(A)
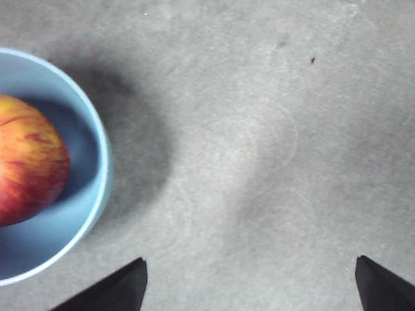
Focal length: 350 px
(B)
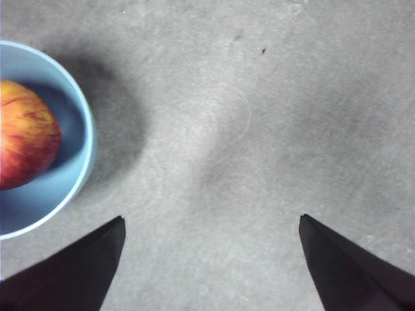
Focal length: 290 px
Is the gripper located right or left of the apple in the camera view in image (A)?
Right.
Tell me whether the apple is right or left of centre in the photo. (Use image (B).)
Left.
